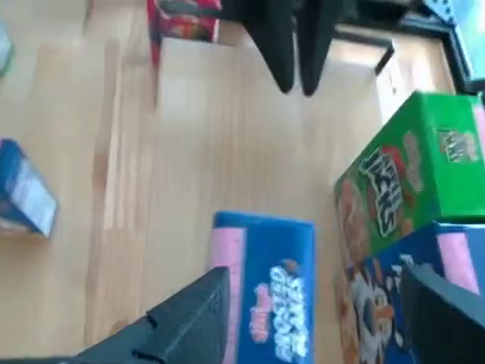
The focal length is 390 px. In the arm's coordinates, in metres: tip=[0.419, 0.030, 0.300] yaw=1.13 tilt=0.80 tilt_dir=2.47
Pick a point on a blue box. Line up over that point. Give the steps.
Blue box: at (262, 307)
Going straight down, the gripper lands at: (291, 305)
Gap right in the picture ≈ -0.011 m
Gap up in the picture ≈ -0.002 m
Picture right, in the arm's axes = (cos(yaw), sin(yaw)) = (cos(1.13), sin(1.13)) = (0.427, 0.904)
Picture up, in the arm's axes = (-sin(yaw), cos(yaw)) = (-0.904, 0.427)
Move = gap right * picture right + gap up * picture up = -0.011 * (0.427, 0.904) + (-0.002) * (-0.904, 0.427) = (-0.003, -0.011) m
New position = tip + move = (0.419, 0.030) + (-0.003, -0.011) = (0.416, 0.019) m
Distance to move = sqrt((-0.003)^2 + (-0.011)^2) = 0.011 m
Lined up before moving (within 0.02 m)? 0.011 < 0.02, so yes
